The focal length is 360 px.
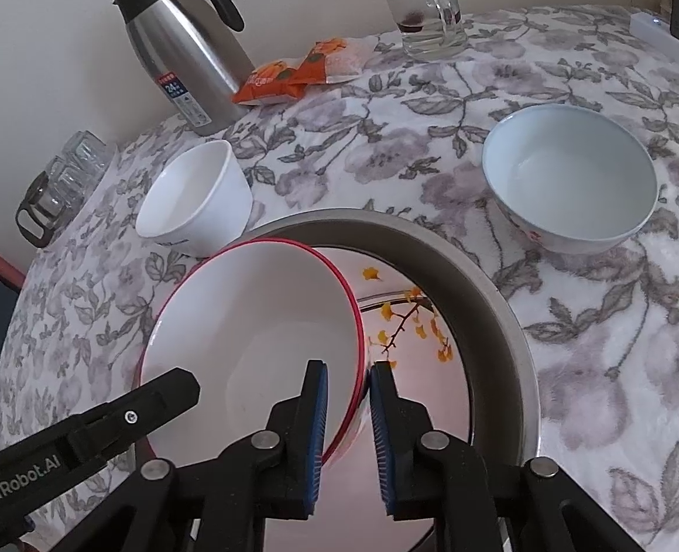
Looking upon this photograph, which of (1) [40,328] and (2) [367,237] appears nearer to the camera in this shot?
(2) [367,237]

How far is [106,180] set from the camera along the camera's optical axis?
576mm

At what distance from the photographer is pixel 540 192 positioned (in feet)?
0.675

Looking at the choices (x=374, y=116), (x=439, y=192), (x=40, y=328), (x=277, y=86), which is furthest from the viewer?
(x=40, y=328)

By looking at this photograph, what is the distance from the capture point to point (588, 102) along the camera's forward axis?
9.63 inches

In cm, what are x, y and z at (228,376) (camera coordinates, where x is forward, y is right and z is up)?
(17.5, -5.7, -5.2)

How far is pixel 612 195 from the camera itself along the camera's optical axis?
0.179m

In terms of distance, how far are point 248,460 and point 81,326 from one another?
1.436 feet

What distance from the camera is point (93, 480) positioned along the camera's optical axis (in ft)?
0.835

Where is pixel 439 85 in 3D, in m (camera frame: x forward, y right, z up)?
(0.323, 0.102, 0.196)

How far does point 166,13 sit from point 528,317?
0.494 meters

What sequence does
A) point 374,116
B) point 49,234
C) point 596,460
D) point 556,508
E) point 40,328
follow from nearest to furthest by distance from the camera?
point 556,508 < point 596,460 < point 374,116 < point 40,328 < point 49,234

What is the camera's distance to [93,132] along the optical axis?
61.8 cm

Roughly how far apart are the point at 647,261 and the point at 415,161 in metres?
0.199

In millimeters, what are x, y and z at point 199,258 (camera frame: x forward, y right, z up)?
(337, -139, 17)

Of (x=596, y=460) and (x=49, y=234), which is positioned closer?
(x=596, y=460)

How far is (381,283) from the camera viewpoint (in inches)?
7.18

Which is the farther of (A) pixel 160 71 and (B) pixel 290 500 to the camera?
(A) pixel 160 71

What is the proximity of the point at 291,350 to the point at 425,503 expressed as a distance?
4.45 inches

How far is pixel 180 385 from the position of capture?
0.459 ft

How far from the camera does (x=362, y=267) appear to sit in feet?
0.618

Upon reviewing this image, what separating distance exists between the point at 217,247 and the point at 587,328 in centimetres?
29.9

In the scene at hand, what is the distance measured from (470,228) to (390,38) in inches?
13.82
